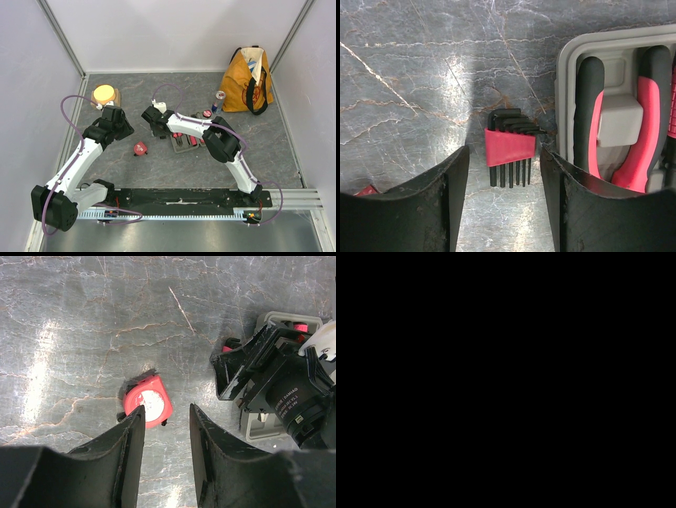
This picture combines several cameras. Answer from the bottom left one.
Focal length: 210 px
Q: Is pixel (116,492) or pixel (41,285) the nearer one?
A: pixel (116,492)
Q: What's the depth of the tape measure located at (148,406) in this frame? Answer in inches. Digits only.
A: 10.3
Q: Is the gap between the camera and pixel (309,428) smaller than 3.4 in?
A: no
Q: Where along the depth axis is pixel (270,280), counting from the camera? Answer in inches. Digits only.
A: 12.1
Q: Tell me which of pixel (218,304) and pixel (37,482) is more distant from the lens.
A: pixel (218,304)
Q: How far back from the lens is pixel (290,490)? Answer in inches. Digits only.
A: 1.2
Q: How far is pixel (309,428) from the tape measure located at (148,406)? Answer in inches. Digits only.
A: 6.6
